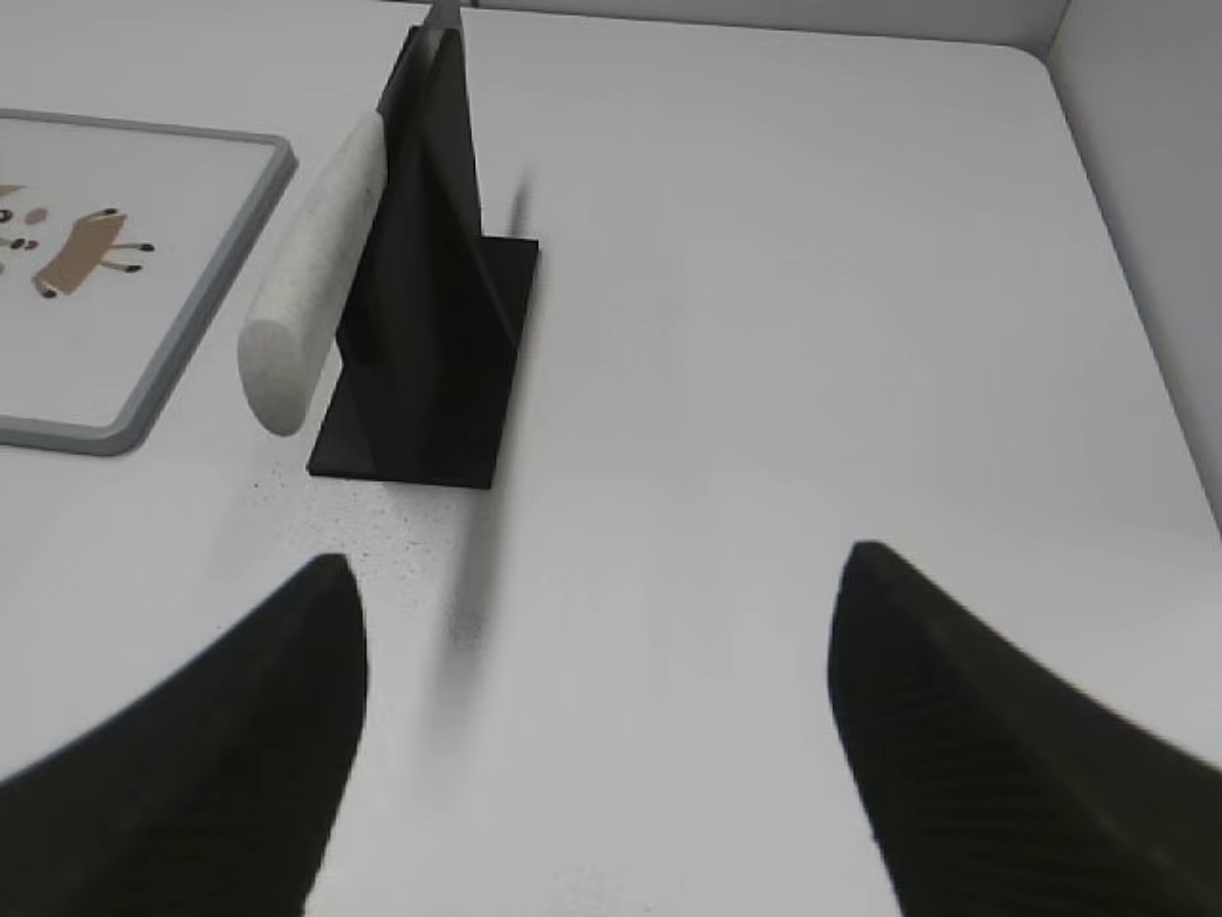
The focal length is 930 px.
Tell which is farther away: the black stand or the handle. -> black stand
Is the handle more than 1 cm wide, edge to edge? Write 1 for yes and 0 for no. -> 1
